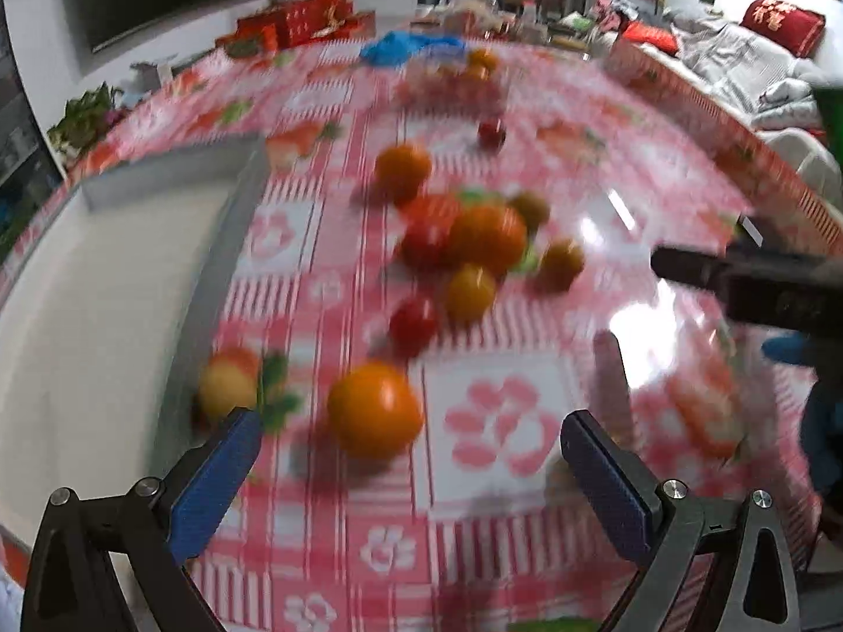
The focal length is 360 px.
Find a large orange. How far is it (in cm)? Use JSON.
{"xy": [375, 410], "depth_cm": 11.6}
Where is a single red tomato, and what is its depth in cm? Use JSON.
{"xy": [490, 132], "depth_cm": 26.2}
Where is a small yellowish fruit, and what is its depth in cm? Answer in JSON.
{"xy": [227, 384], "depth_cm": 13.3}
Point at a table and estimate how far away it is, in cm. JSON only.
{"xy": [493, 492], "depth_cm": 12.8}
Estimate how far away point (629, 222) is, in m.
0.225
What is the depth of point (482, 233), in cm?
17.3
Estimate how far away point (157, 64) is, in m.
1.226
